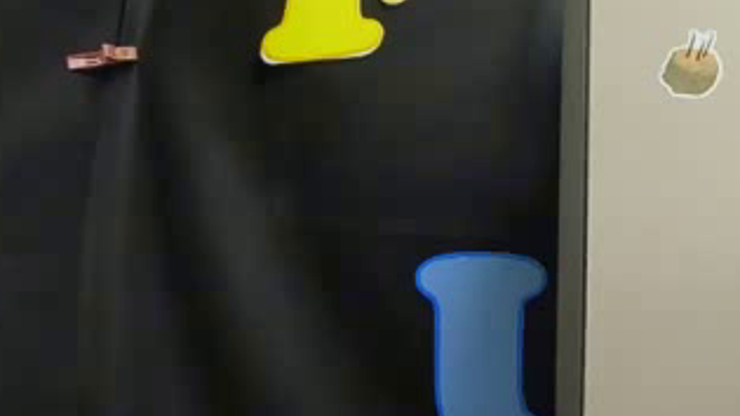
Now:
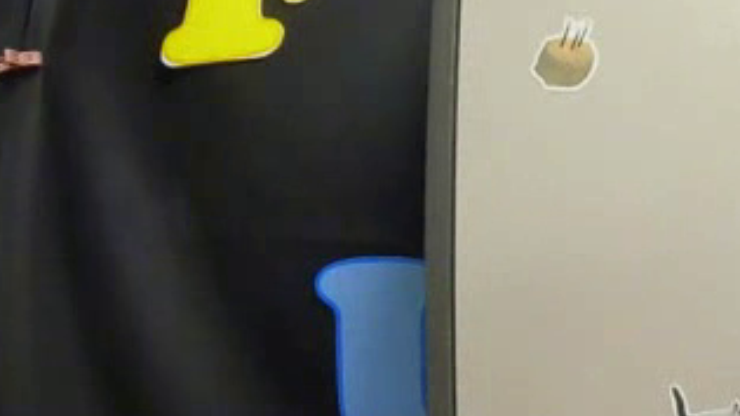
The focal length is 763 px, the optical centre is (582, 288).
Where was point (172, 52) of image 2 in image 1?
[272, 50]
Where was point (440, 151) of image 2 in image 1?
[575, 152]
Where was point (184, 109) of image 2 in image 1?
[281, 106]
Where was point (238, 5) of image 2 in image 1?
[337, 5]
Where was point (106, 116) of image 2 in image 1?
[204, 111]
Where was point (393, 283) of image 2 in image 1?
[492, 277]
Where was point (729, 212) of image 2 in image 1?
out of view
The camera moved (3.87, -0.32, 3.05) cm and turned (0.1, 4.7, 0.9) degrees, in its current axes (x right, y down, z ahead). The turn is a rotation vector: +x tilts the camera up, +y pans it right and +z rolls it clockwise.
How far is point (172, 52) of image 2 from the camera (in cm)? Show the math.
In image 1: (272, 50)
Lens distortion: too large to triangulate
Depth ≈ 82.9 cm
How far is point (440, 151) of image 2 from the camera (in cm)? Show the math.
In image 1: (575, 152)
Lens distortion: too large to triangulate
Depth ≈ 43.8 cm
